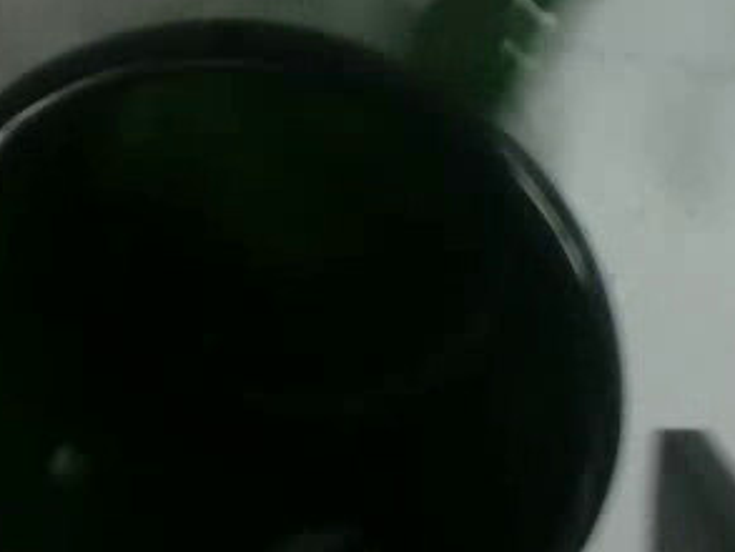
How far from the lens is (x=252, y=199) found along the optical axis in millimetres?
236

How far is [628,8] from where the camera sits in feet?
0.805

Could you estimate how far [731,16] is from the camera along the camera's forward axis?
245 mm

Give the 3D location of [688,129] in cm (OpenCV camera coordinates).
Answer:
(5.2, -2.4, 25.2)

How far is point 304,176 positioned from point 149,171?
2.4 centimetres

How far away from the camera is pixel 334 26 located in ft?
0.820

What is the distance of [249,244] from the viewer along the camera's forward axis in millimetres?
239

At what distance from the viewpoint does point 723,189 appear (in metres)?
0.255

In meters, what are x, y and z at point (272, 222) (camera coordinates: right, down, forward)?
(-0.015, -0.008, 0.238)

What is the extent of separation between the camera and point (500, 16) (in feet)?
0.797

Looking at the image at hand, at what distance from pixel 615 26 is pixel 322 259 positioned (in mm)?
61

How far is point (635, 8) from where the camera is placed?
0.245 m

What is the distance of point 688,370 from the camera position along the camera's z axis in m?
0.266

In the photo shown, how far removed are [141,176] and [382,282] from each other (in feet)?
0.135

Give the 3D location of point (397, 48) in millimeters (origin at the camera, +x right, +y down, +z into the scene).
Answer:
(5, -38, 250)

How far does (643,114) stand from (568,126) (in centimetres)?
1.2
